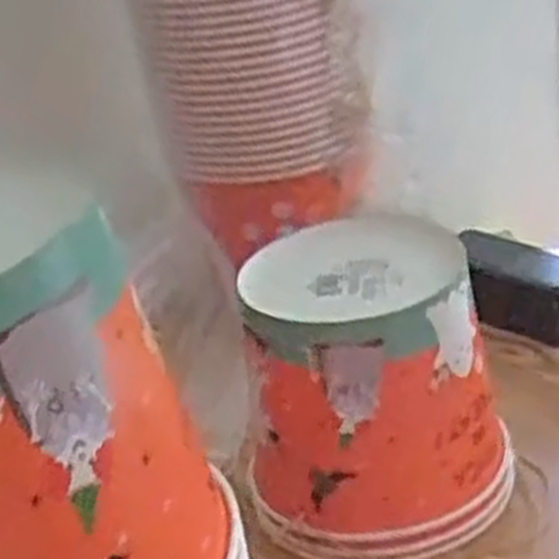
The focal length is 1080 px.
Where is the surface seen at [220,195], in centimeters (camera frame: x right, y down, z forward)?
(-4.5, -6.4, 85.5)

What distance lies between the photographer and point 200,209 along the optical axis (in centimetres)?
86.2

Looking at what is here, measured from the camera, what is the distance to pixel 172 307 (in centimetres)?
87.1

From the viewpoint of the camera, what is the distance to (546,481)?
658 millimetres

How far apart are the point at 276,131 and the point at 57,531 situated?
56.8 cm

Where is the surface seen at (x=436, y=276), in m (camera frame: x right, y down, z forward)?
(0.087, -0.002, 0.595)

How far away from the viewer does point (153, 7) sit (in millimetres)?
805

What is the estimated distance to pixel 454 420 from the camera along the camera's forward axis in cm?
59.3

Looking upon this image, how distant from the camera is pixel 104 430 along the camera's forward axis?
308 millimetres

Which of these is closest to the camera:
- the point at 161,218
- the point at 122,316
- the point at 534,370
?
the point at 122,316

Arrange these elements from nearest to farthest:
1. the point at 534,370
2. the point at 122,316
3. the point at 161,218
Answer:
the point at 122,316 → the point at 534,370 → the point at 161,218

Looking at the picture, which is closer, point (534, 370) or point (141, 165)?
point (534, 370)

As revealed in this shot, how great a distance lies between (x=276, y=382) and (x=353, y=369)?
0.052 meters

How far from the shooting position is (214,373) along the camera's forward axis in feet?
2.838

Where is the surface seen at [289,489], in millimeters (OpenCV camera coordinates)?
(6, 121, 612)

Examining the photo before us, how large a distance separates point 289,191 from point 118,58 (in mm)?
197

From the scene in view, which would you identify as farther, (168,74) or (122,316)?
(168,74)

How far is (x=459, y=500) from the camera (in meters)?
0.618

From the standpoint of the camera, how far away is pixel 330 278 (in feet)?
2.015

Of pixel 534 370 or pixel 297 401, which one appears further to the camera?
pixel 534 370

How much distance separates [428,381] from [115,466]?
28.8 centimetres

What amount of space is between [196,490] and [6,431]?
0.086 m

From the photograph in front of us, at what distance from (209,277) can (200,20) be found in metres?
0.195
